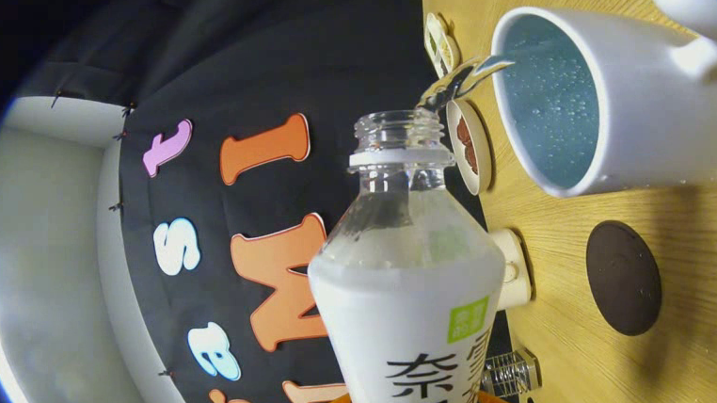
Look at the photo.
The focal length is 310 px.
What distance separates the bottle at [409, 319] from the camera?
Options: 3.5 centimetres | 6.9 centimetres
6.9 centimetres
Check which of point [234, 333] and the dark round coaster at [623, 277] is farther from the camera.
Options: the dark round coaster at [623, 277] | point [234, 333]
point [234, 333]
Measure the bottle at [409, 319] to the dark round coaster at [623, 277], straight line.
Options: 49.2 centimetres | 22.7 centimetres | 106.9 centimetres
22.7 centimetres
